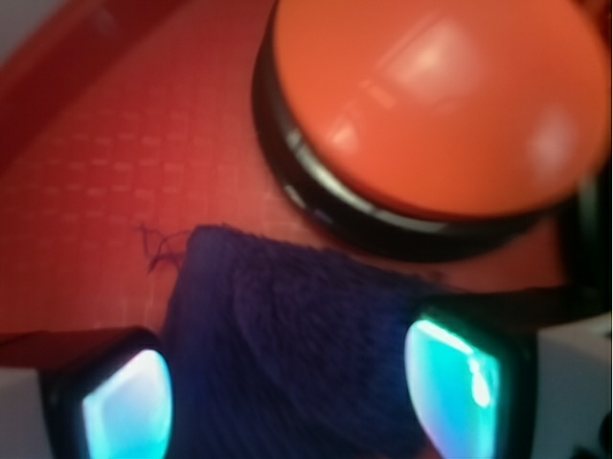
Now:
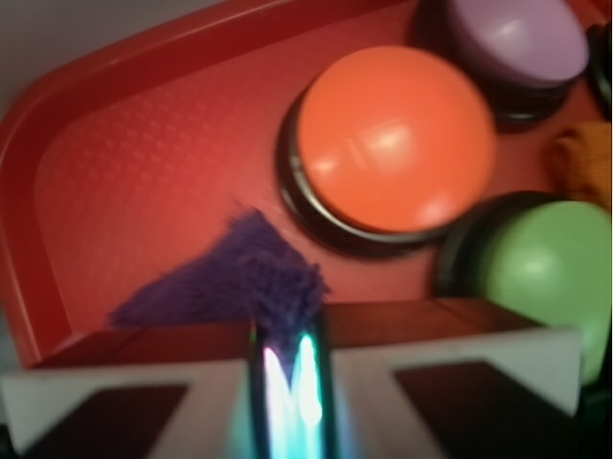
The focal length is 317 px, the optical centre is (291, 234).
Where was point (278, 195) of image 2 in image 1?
[287, 204]
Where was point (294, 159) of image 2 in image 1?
[294, 138]
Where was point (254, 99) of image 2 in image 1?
[202, 76]
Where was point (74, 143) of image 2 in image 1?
out of view
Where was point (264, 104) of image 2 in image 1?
[219, 77]
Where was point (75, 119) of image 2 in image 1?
out of view
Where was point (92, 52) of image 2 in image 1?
out of view
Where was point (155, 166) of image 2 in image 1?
[97, 226]
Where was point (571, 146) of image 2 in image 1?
out of view
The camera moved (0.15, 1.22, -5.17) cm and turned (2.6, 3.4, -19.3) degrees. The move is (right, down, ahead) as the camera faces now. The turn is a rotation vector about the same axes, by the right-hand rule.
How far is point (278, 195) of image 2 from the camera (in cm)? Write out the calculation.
Same point in image 1: (287, 204)
Lens distortion: small
Without the rotation = (287, 204) rotated by (-2.6, -3.4, 19.3) degrees = (276, 215)
Disparity in y = 215 - 195 = 20 px
Pixels from centre = 215 - 234 = -19 px
Depth = (focal length * move down - pixels from centre * move ahead) / disparity = (317 * 1.22 - (-19) * (-5.17)) / 20 = (386.74 - 98.23) / 20 = 288.51 / 20 = 14.4 cm
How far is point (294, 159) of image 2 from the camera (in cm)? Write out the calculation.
Same point in image 1: (294, 138)
Lens distortion: small
Without the rotation = (294, 138) rotated by (-2.6, -3.4, 19.3) degrees = (304, 157)
Disparity in x = 304 - 294 = 10 px
Pixels from centre = 304 - 291 = 13 px
Depth = (focal length * move right - pixels from centre * move ahead) / disparity = (317 * 0.15 - 13 * (-5.17)) / 10 = (47.55 - (-67.21)) / 10 = 114.76 / 10 = 11.5 cm
